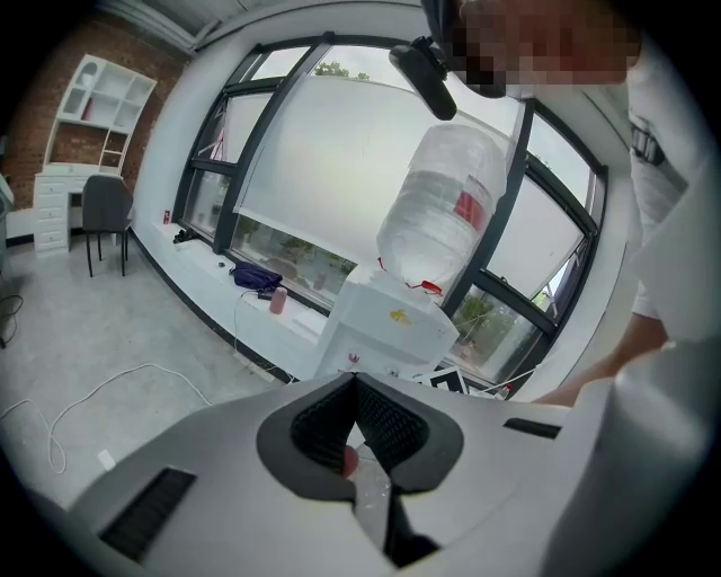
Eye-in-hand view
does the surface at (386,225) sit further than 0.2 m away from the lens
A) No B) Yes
B
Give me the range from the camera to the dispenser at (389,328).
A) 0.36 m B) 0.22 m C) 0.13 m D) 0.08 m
A
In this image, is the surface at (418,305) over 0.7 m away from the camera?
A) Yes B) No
B
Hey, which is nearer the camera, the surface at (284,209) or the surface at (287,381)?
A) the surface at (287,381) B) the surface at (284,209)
A
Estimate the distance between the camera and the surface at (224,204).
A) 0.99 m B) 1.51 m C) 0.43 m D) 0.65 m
A
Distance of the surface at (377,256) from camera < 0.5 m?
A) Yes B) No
B
